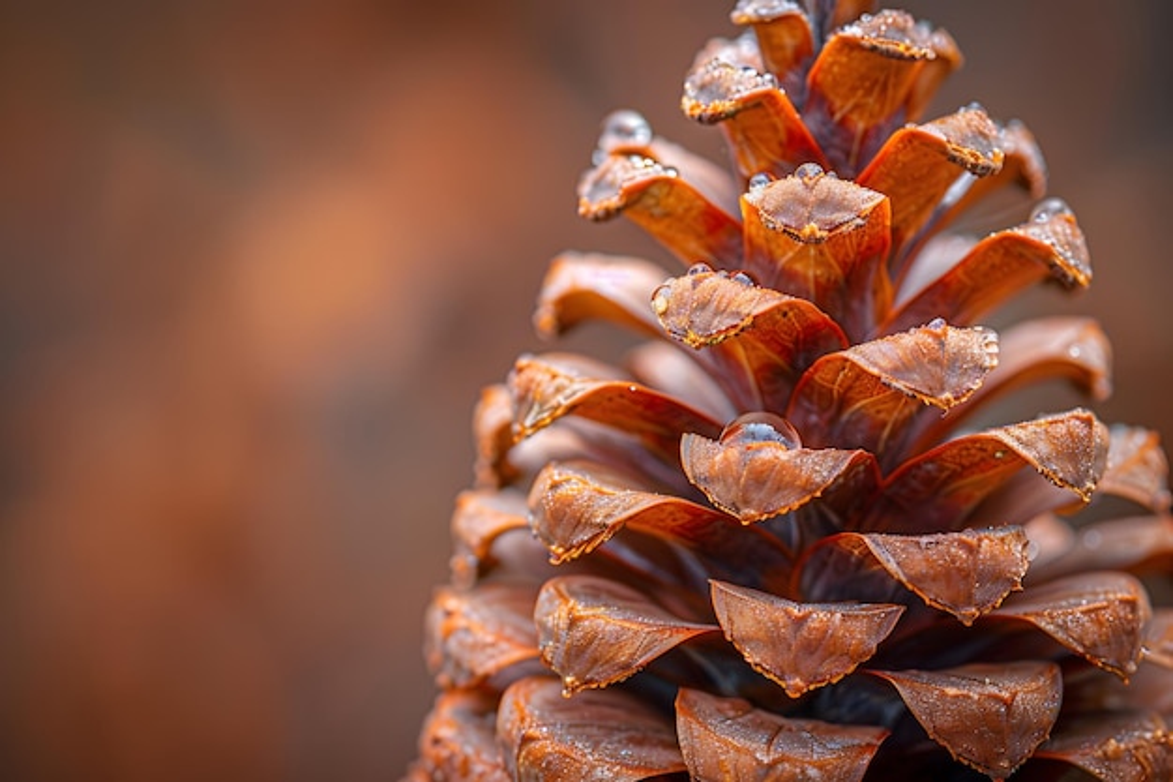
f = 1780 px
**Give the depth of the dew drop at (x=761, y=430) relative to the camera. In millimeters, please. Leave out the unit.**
106

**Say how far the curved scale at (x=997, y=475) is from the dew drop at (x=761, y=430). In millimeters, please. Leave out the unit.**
16

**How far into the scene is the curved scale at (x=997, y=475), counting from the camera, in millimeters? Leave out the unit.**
111

